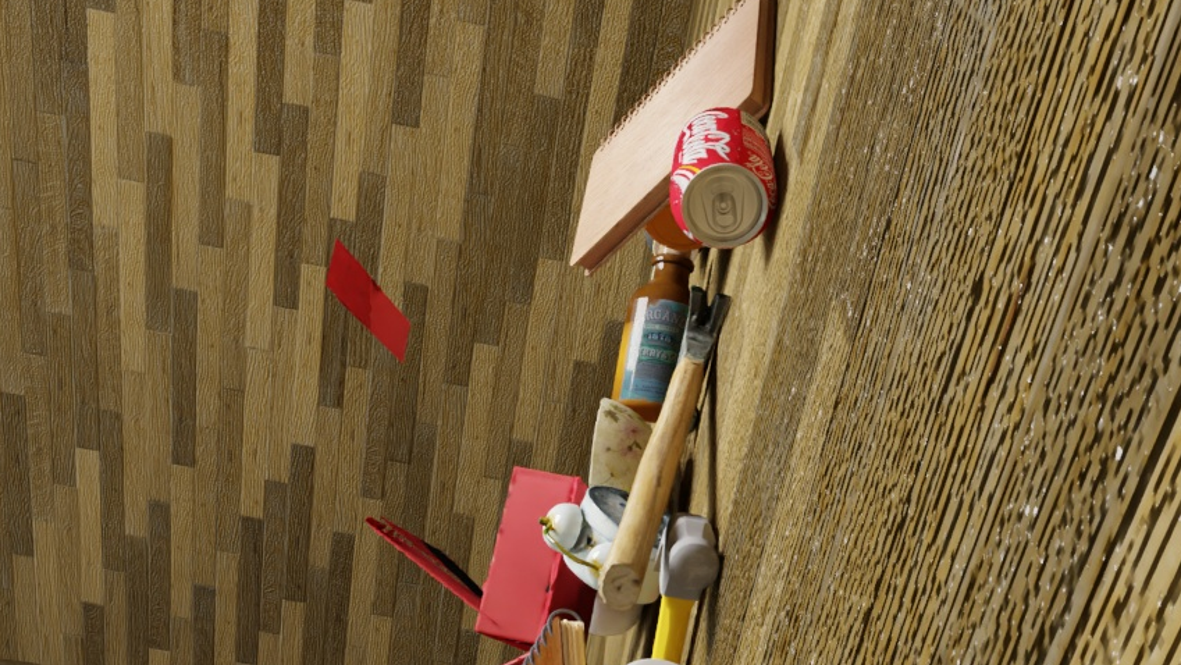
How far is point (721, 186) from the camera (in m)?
0.752
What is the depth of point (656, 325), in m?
1.092
